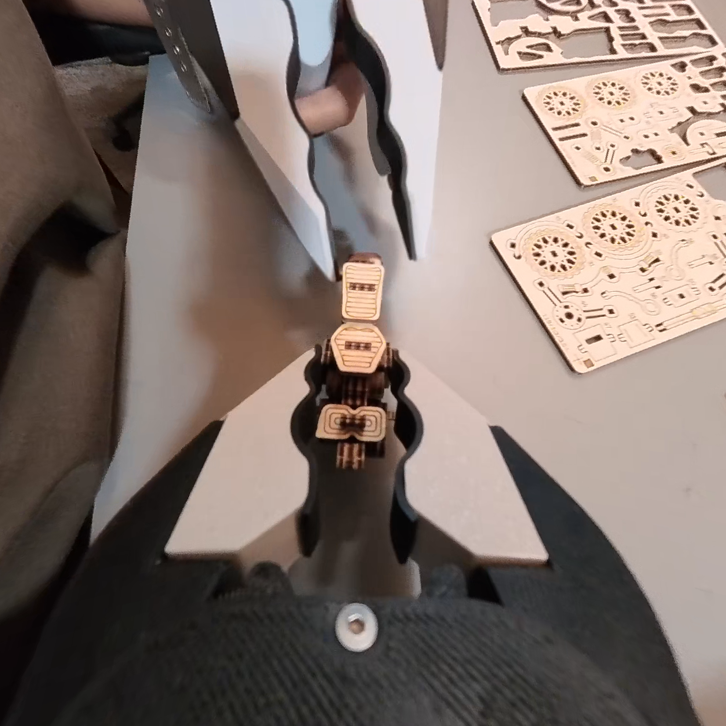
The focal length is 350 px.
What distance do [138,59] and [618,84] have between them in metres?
0.35

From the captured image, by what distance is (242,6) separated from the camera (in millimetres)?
124

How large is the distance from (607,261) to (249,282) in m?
0.20

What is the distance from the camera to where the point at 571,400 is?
6.70 inches

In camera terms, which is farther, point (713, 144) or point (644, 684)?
point (713, 144)

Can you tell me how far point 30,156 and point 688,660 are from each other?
31.7 cm

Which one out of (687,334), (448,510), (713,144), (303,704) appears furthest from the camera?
(713,144)

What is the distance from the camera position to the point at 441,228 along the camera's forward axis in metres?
0.21

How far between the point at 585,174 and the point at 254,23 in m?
0.20

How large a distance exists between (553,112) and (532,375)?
190mm

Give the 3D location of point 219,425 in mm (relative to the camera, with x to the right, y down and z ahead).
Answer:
(-38, 17, 91)

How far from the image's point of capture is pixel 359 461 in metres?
0.12

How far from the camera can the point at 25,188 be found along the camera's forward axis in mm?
137

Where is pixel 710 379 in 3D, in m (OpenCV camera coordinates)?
(0.169, 0.009, 0.175)

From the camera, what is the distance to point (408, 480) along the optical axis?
0.248ft

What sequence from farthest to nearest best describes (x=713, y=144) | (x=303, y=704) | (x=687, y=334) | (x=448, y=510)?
(x=713, y=144)
(x=687, y=334)
(x=448, y=510)
(x=303, y=704)

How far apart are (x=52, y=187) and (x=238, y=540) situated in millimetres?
173

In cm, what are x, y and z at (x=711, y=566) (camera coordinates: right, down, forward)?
(14.2, 8.4, 14.2)

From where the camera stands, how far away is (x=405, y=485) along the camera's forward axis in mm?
75

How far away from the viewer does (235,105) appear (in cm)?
12.8

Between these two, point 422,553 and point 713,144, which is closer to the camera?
point 422,553

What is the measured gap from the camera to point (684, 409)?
168 millimetres

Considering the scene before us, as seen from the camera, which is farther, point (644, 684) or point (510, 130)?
point (510, 130)
